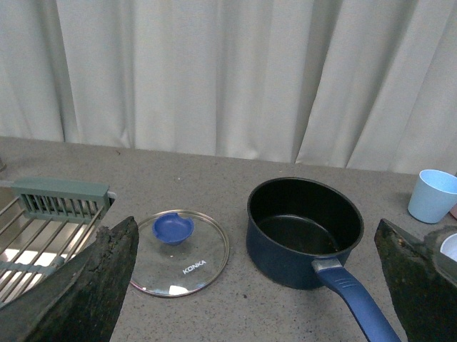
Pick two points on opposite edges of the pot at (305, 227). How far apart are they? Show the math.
Real span ≈ 13.7 cm
Opposite edges: (311, 288), (359, 212)
Span in pixels = √((359 − 311)² + (288 − 212)²) = 90 px
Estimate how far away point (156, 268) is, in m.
0.424
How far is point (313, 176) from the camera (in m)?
0.667
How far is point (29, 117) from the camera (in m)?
0.698
